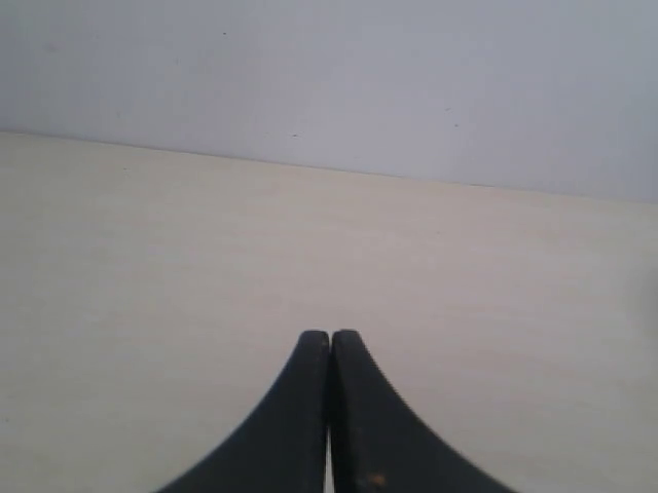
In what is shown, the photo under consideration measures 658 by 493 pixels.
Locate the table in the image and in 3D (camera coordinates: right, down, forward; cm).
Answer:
(207, 258), at (-11.9, 3.2, 50.0)

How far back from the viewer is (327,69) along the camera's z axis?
2.053 feet

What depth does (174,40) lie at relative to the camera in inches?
24.92

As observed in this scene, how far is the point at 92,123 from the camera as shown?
2.359ft

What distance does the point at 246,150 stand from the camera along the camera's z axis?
0.710 meters

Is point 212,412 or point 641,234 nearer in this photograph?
point 212,412

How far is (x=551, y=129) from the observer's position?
0.633 m

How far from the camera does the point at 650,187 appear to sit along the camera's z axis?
661mm

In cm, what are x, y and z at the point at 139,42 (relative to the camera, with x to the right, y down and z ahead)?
(-23.6, -23.1, 64.1)

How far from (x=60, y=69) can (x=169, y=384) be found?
51.0cm

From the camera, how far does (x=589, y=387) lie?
386 mm

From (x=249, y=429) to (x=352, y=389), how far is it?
0.020 m

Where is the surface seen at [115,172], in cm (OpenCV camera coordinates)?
(-27.2, -7.0, 65.4)

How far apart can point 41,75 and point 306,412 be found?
0.750 metres

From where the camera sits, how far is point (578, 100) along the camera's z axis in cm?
60.6

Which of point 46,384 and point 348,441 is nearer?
point 348,441

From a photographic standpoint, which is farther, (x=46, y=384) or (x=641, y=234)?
(x=641, y=234)

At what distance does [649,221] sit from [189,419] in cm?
58.3
